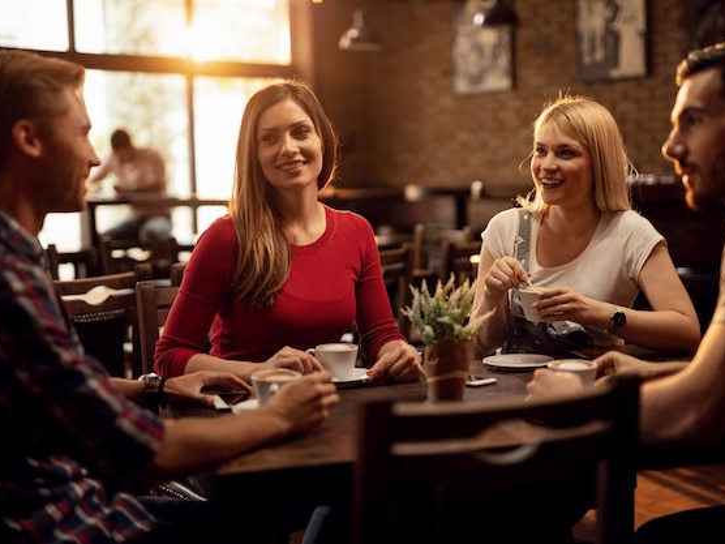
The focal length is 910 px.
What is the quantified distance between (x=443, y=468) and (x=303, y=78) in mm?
9189

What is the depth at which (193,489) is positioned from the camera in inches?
81.8

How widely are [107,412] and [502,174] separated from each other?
7849 mm

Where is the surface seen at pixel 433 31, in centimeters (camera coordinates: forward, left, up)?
(954, -75, 252)

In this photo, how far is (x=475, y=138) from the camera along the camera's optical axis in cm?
911

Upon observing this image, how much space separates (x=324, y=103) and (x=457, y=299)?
8.83 meters

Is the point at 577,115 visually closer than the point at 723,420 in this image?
No

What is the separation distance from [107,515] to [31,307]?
0.38m

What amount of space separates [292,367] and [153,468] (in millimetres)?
509

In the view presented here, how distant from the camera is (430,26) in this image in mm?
9559

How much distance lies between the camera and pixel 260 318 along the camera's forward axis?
7.04ft

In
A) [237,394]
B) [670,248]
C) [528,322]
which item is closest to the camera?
[237,394]

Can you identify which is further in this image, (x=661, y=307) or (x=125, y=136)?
(x=125, y=136)

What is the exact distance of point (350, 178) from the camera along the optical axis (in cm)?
1057

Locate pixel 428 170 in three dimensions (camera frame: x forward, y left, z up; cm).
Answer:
(982, -71, 110)

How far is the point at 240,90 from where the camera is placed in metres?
9.57

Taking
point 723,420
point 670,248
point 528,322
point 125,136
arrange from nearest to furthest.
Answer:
1. point 723,420
2. point 528,322
3. point 670,248
4. point 125,136

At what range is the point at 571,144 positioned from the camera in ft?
7.86

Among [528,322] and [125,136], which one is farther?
[125,136]

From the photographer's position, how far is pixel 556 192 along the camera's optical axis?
239cm

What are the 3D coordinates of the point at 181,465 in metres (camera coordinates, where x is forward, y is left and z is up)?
(1.29, 0.25, -0.27)

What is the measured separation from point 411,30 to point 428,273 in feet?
23.3

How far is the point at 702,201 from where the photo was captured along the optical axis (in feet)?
4.99
